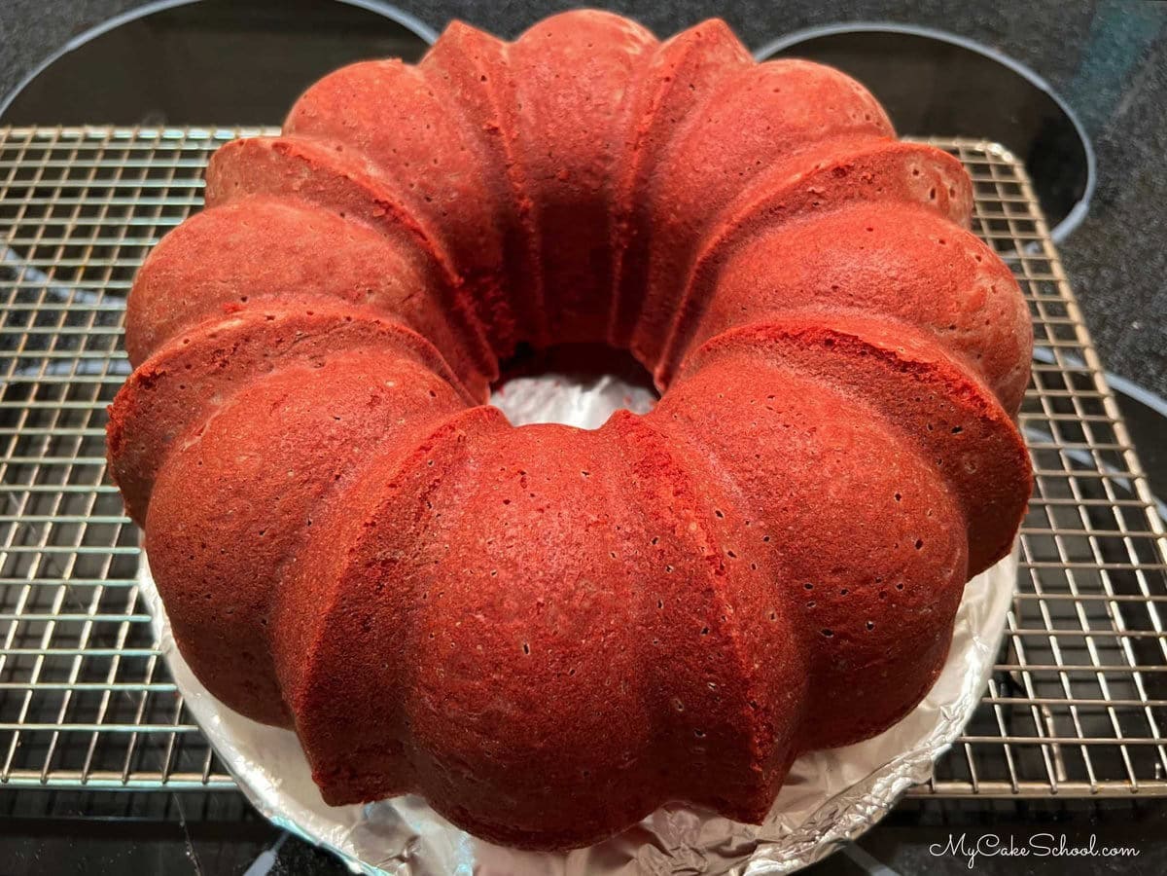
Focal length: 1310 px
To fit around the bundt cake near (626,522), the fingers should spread 25.0 cm.
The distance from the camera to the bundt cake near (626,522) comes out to 34.0 cm.
